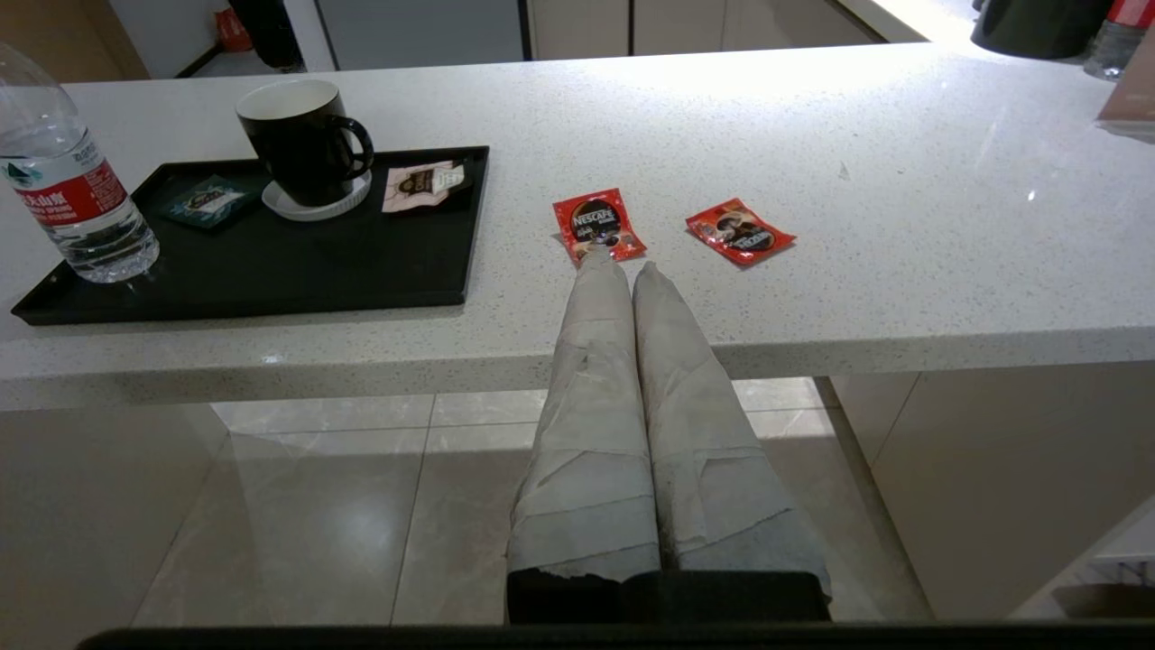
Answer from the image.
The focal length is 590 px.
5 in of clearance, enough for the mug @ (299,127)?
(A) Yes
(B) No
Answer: (A) Yes
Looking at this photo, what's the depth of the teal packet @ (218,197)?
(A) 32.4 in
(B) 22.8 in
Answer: (B) 22.8 in
